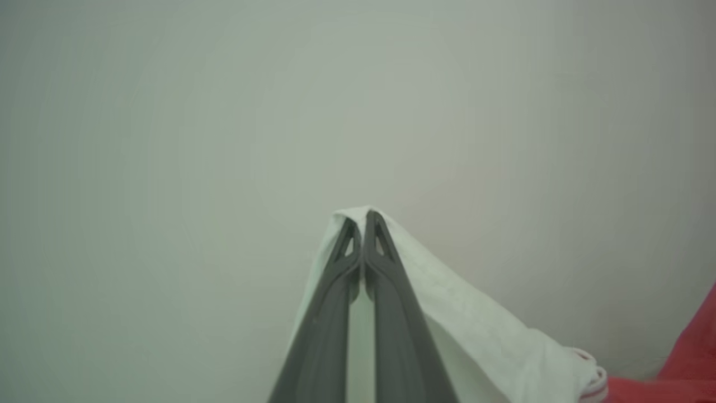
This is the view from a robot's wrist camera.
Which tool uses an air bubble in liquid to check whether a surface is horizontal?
A spirit level
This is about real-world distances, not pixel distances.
Point 300,242 to point 90,348, how far?
I get 27.5 centimetres.
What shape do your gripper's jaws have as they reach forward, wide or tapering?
Tapering to narrow tips
Tell me how far into the scene the pale wall at 224,112 sits, measured from the camera.
The pale wall at 224,112 sits about 32.8 centimetres away.
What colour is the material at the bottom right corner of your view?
Red
What's the depth of point 90,348 in this frame?
Maybe 30.5 centimetres.
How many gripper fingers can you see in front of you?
Two
I'm wondering how far the pale wall at 224,112 is from point 189,174.
Roughly 8.5 centimetres.
